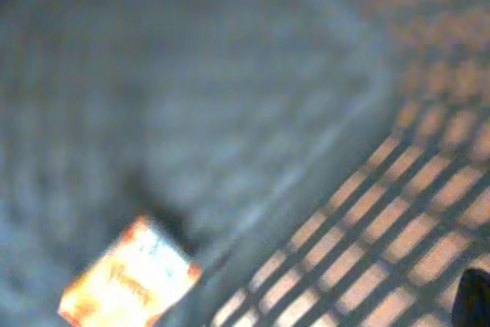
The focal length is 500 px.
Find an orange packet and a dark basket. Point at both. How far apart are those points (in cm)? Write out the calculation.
Orange packet: at (131, 285), depth ≈ 32.6 cm
Dark basket: at (181, 78), depth ≈ 33.2 cm
Gap across the image ≈ 14.1 cm
Depth gap = 33.2 - 32.6 = 0.6 cm
Straight-line distance = sqrt(gap across the image^2 + depth gap^2) = sqrt(14.1^2 + 0.6^2) = 14.1 cm
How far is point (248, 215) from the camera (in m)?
0.352
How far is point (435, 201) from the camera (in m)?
0.258
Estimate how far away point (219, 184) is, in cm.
34.7
